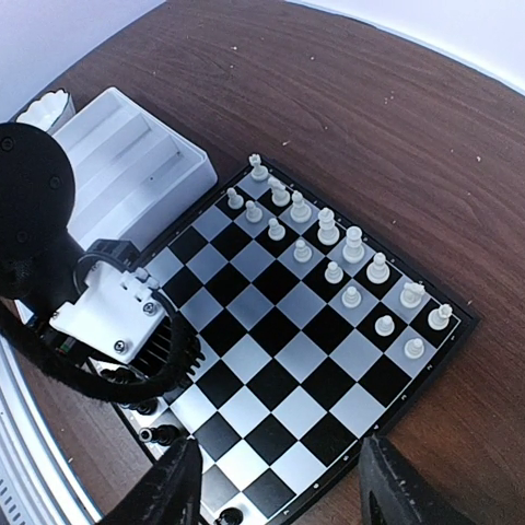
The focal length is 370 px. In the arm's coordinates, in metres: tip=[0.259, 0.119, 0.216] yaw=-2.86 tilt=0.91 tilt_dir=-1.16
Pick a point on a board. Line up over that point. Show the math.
Board: at (299, 377)
Where the gripper would land: (321, 446)
Gap right in the picture ≈ -0.015 m
Gap up in the picture ≈ 0.056 m
Picture right, in the arm's axes = (cos(yaw), sin(yaw)) = (cos(-2.86), sin(-2.86)) = (-0.961, -0.278)
Picture up, in the arm's axes = (-sin(yaw), cos(yaw)) = (0.278, -0.961)
Move = gap right × picture right + gap up × picture up = -0.015 × (-0.961, -0.278) + 0.056 × (0.278, -0.961) = (0.030, -0.050) m
Target = tip + move = (0.259, 0.119) + (0.030, -0.050) = (0.289, 0.069) m
Distance to move = √(0.030² + (-0.050)²) = 0.058 m
Lined up before moving (within 0.02 m)? 0.058 ≥ 0.02, so no
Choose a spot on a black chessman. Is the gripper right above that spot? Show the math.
Black chessman: at (163, 434)
Where the gripper would land: (321, 446)
Gap right in the picture ≈ -0.127 m
Gap up in the picture ≈ 0.008 m
Picture right, in the arm's axes = (cos(yaw), sin(yaw)) = (cos(-2.86), sin(-2.86)) = (-0.961, -0.278)
Picture up, in the arm's axes = (-sin(yaw), cos(yaw)) = (0.278, -0.961)
Move = gap right × picture right + gap up × picture up = -0.127 × (-0.961, -0.278) + 0.008 × (0.278, -0.961) = (0.124, 0.028) m
Target = tip + move = (0.259, 0.119) + (0.124, 0.028) = (0.383, 0.147) m
Distance to move = √(0.124² + 0.028²) = 0.127 m
Lined up (within 0.02 m)? 0.127 ≥ 0.02, so no
